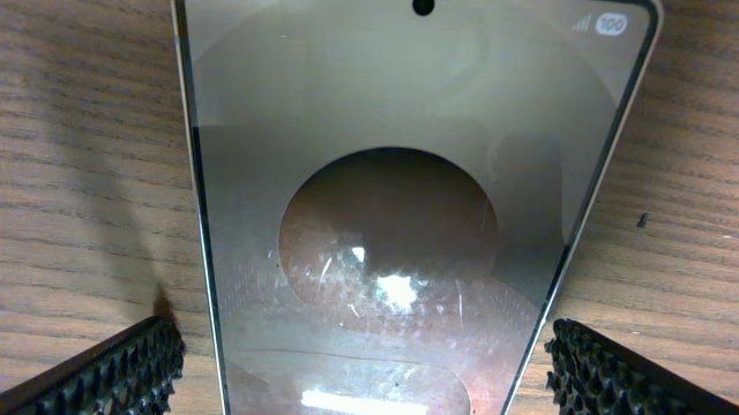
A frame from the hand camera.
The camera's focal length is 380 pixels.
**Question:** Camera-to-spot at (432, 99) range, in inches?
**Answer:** around 2.8 inches

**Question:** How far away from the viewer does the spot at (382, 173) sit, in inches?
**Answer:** around 3.0 inches

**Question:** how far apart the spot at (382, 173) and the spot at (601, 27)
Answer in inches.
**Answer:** around 1.9 inches

